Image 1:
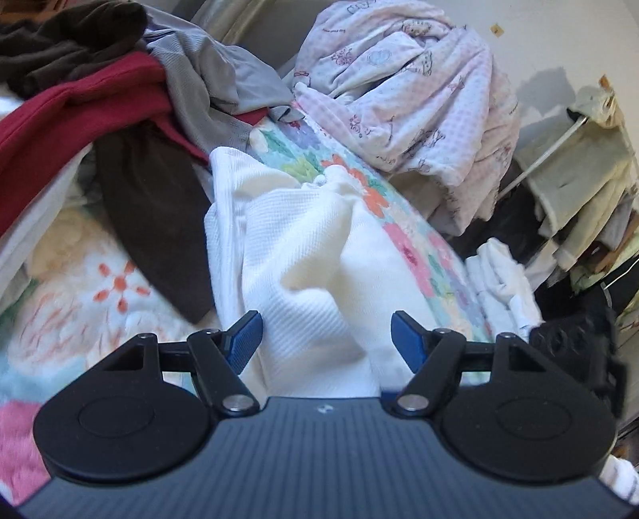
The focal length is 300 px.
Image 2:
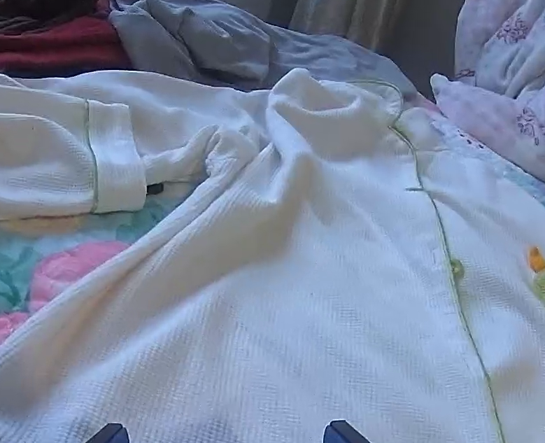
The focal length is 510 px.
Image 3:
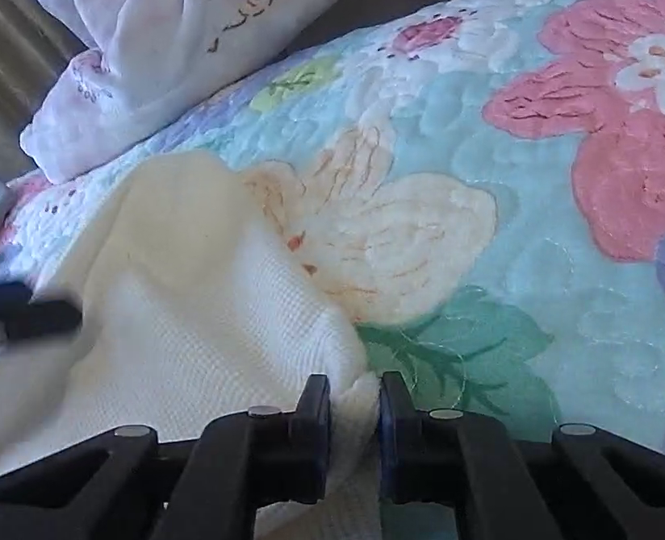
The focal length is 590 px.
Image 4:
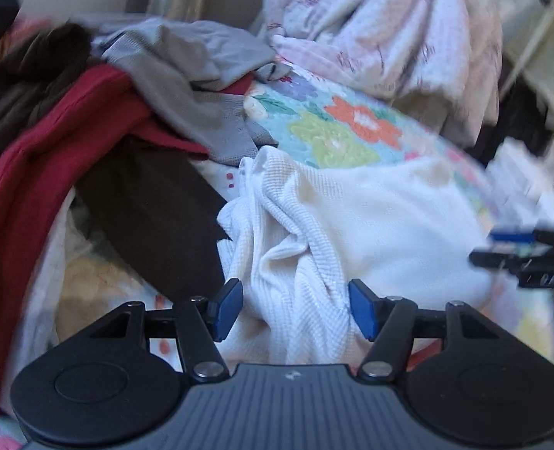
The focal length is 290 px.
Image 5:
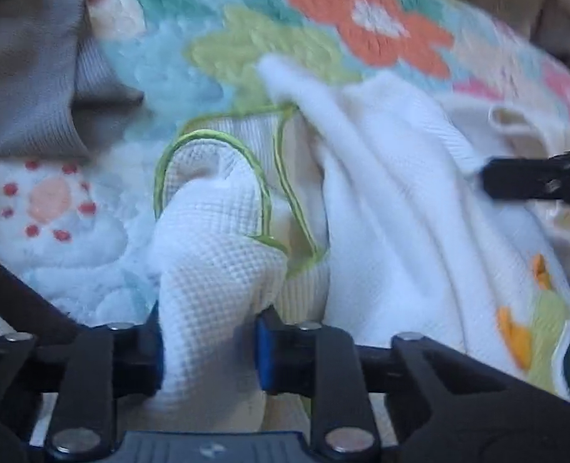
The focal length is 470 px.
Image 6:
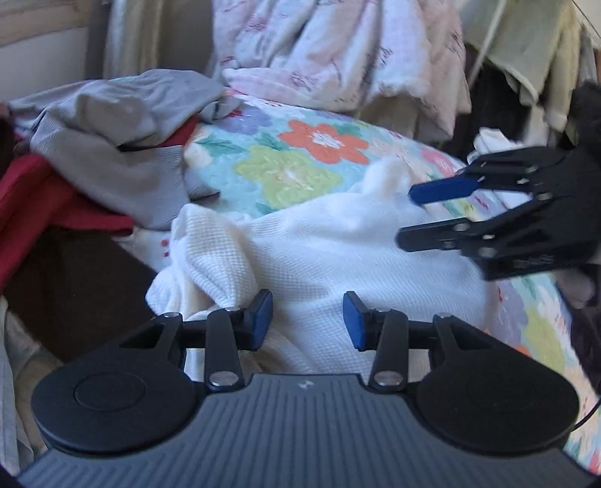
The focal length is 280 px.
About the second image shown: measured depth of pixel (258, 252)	331 mm
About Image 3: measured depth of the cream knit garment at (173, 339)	195 mm
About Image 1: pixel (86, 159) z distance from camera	156 mm
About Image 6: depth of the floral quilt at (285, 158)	412 mm
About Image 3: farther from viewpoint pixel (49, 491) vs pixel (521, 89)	pixel (521, 89)
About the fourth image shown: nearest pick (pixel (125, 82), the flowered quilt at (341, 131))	pixel (125, 82)
